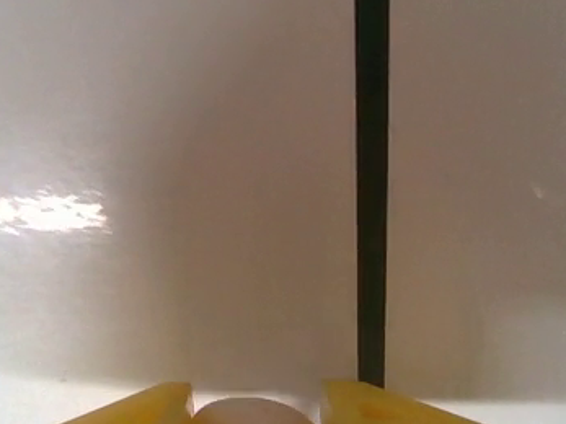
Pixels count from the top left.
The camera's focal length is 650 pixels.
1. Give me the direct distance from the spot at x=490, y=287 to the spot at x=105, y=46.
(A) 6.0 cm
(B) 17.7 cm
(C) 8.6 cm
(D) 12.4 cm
(A) 6.0 cm
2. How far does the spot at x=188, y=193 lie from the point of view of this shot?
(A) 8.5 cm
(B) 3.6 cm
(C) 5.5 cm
(A) 8.5 cm
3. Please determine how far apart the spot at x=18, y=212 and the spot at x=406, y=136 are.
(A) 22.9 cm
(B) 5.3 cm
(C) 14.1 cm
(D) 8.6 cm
(B) 5.3 cm
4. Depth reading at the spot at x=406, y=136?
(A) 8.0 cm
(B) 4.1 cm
(A) 8.0 cm
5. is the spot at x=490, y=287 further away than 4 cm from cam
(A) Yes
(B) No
(A) Yes
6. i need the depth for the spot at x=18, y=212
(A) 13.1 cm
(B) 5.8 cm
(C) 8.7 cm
(C) 8.7 cm
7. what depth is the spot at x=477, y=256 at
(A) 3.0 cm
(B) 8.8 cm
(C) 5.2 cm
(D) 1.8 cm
(B) 8.8 cm
